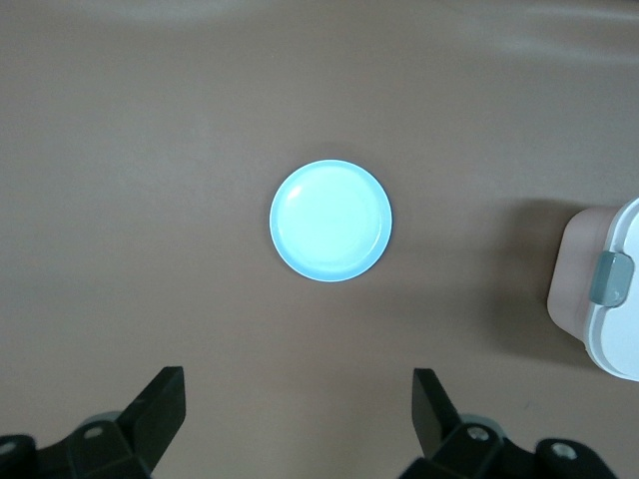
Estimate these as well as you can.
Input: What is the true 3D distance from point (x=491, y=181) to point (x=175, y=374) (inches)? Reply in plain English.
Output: The vector from point (x=491, y=181) to point (x=175, y=374) has a length of 22.7 inches.
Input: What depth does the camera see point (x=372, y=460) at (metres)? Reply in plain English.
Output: In camera coordinates, point (x=372, y=460) has a depth of 0.649 metres.
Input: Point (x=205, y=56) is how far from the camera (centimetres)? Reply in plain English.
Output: From where the picture was taken, point (x=205, y=56) is about 58.2 centimetres away.
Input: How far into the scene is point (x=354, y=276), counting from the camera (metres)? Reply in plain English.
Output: The z-distance from the camera to point (x=354, y=276) is 0.597 metres.
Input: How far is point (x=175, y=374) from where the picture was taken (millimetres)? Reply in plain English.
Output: Measured from the camera, point (x=175, y=374) is 143 millimetres away.
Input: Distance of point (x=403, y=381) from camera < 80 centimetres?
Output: Yep.
